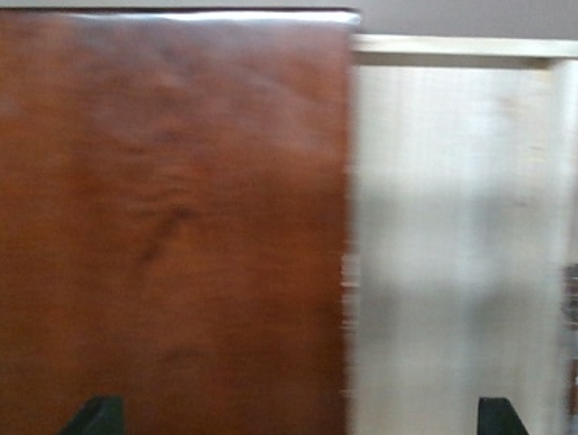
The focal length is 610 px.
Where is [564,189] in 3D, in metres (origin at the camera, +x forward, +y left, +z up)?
(0.391, -0.186, 0.019)

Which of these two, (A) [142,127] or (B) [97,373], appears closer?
(A) [142,127]

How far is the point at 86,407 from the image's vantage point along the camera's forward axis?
150 mm

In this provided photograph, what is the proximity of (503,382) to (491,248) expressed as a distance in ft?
0.37

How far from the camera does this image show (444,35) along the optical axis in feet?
1.69

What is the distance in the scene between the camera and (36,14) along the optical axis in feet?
1.12

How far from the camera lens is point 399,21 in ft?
1.70

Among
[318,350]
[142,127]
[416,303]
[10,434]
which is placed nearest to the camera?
[142,127]

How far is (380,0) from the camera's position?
0.52m

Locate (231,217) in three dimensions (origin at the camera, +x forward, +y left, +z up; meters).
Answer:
(0.360, 0.033, 0.000)

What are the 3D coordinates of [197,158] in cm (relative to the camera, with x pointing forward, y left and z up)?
(35.4, 5.2, 3.5)

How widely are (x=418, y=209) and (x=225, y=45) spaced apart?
0.19 metres

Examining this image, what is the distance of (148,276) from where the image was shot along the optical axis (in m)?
0.38

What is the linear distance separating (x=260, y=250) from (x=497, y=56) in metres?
0.21

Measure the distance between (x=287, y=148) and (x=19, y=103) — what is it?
0.16 metres

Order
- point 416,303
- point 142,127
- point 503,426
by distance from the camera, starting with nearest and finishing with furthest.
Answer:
point 503,426 < point 142,127 < point 416,303

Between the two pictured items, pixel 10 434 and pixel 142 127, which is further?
pixel 10 434

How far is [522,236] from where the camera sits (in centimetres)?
44.1

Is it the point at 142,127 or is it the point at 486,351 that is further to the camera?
the point at 486,351

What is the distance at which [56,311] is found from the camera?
388 mm

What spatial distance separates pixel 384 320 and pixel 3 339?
26.1 centimetres

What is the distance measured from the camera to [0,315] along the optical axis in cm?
39.2

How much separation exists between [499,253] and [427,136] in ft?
0.34
